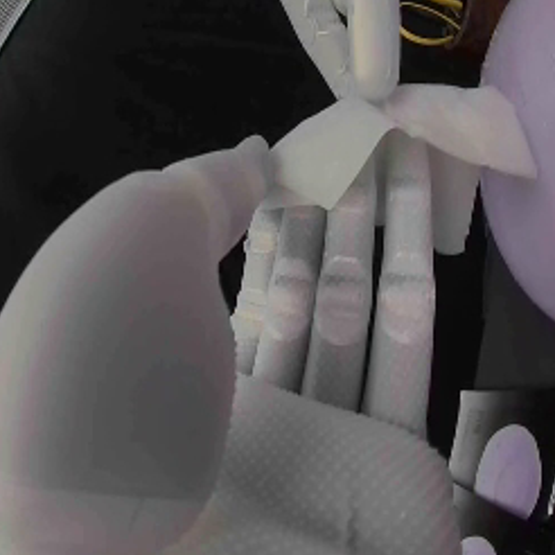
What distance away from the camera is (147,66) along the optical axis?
69.4 centimetres

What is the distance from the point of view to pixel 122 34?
0.71 meters

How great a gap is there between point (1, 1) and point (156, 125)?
96.3 cm

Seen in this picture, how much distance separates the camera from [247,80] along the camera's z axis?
68.2 cm

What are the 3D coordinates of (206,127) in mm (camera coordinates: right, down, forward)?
(-160, -285, 670)

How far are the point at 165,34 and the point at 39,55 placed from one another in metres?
0.54

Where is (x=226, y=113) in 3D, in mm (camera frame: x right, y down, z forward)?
(-111, -310, 673)

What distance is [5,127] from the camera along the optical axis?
0.69m

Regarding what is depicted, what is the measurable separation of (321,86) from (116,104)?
1.792 feet

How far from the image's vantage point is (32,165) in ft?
2.22

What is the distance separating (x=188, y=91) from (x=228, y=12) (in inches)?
9.12

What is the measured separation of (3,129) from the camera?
69.3 cm

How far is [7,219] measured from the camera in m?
0.65

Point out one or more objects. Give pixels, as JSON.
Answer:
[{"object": "folded mask", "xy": [332, 152]}]

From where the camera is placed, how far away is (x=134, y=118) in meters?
0.68
